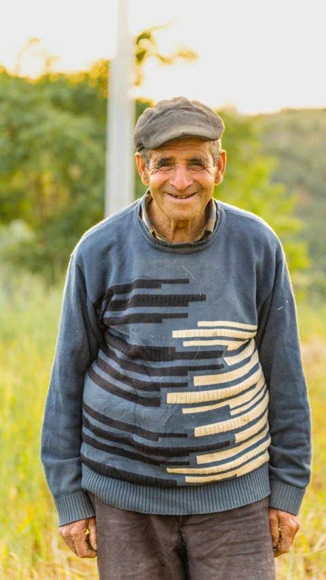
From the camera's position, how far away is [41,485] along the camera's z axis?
319 centimetres

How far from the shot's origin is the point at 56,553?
8.86 ft

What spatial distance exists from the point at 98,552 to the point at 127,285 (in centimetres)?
80

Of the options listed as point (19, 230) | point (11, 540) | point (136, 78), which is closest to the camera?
point (11, 540)

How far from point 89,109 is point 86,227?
2.80 meters

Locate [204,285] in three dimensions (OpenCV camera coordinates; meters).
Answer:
(0.11, -0.01, 1.69)

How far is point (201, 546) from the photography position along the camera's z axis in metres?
1.72

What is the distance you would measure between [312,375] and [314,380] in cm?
19

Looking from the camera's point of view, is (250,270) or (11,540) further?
(11,540)

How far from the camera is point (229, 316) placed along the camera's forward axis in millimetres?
1703

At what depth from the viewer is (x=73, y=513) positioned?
1.85 meters

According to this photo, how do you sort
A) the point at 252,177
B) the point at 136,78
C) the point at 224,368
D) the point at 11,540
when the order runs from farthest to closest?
the point at 252,177
the point at 136,78
the point at 11,540
the point at 224,368

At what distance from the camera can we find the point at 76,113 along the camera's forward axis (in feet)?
47.2

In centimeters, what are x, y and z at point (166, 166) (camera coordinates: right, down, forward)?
(1, -34, 169)

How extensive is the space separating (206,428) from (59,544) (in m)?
1.53

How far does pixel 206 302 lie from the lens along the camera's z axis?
169cm

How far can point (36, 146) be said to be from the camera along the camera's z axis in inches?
520

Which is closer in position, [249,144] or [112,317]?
[112,317]

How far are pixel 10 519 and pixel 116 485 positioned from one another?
1.29 metres

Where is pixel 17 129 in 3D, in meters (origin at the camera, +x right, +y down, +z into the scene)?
(-3.18, -3.50, 13.49)

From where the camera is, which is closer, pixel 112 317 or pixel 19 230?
pixel 112 317

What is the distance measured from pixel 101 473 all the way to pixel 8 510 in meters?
1.36

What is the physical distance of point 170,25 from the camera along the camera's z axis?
485 inches
